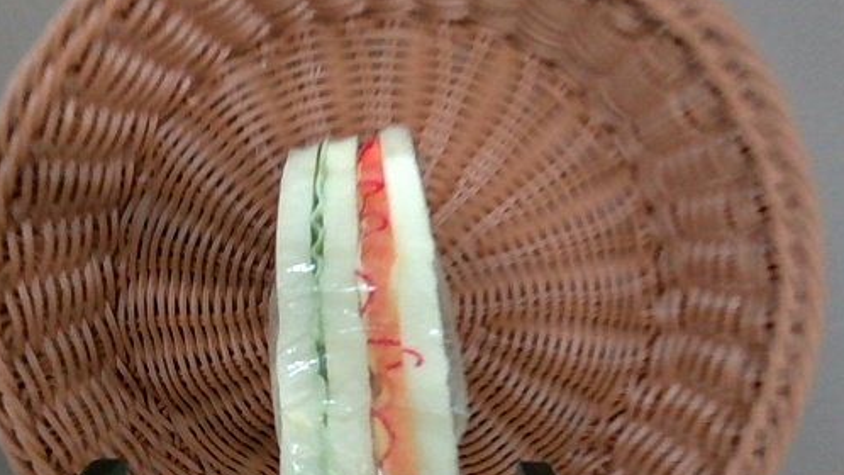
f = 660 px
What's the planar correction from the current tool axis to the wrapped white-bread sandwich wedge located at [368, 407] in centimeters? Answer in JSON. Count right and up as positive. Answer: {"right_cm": 1.0, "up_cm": 1.1}
